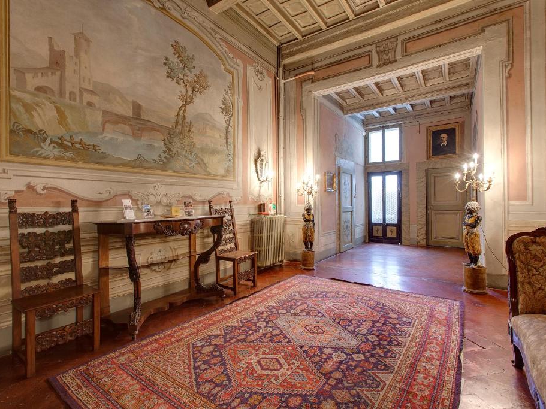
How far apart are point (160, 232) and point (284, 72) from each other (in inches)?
175

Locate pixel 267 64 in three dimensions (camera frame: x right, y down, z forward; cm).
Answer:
(-10, -265, 517)

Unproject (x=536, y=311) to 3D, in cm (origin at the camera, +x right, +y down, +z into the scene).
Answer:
(175, 71, 179)

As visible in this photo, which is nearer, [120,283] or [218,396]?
[218,396]

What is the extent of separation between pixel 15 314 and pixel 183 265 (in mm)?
1692

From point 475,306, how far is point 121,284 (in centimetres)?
392

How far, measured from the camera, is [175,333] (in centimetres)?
248

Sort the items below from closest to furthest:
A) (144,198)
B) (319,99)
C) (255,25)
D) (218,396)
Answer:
(218,396), (144,198), (255,25), (319,99)

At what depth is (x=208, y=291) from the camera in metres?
3.38

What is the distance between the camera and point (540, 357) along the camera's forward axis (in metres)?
1.34

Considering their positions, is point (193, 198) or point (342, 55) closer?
point (193, 198)

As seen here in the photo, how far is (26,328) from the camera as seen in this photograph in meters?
1.89

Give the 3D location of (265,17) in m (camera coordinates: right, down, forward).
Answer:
(-0.12, -3.16, 4.60)

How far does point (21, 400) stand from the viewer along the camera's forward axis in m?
1.66

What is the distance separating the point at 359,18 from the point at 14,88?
190 inches

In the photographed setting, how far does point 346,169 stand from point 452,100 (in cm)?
325

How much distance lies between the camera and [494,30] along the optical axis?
3.75 meters

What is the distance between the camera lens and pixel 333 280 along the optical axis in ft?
13.5

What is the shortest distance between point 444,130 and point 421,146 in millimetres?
665

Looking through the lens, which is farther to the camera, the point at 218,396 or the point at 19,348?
the point at 19,348

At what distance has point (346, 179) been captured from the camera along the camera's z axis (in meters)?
6.98

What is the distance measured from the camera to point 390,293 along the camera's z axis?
342 cm

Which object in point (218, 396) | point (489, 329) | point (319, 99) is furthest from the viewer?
point (319, 99)
